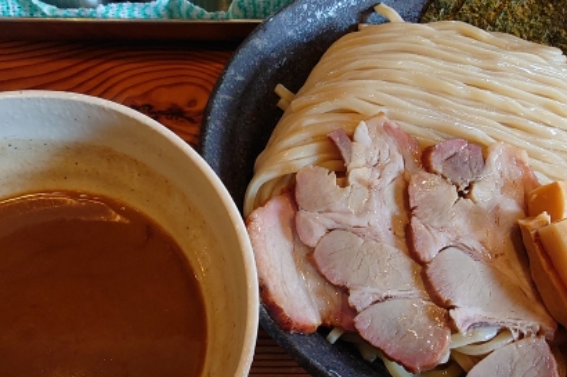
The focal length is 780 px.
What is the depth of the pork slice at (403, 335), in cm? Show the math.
Edges: (356, 330), (450, 330)
Physical size ≈ 3.7 cm
Size in the image = 450 − 356 = 94 px
Depth = focal length × physical size ÷ size in the image = 780 × 3.7 ÷ 94 = 30.7 cm
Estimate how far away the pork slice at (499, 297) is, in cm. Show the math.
Edges: (441, 251), (552, 336)
Physical size ≈ 5.7 cm
Size in the image = √((552 − 441)² + (336 − 251)²) = 140 px
Depth = focal length × physical size ÷ size in the image = 780 × 5.7 ÷ 140 = 31.8 cm
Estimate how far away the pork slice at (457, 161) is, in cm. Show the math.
Edges: (423, 163), (484, 163)
Physical size ≈ 2.7 cm
Size in the image = 484 − 423 = 61 px
Depth = focal length × physical size ÷ size in the image = 780 × 2.7 ÷ 61 = 34.5 cm
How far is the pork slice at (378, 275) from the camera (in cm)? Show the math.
Edges: (314, 249), (428, 297)
Physical size ≈ 5.1 cm
Size in the image = √((428 − 314)² + (297 − 249)²) = 124 px
Depth = focal length × physical size ÷ size in the image = 780 × 5.1 ÷ 124 = 32.1 cm
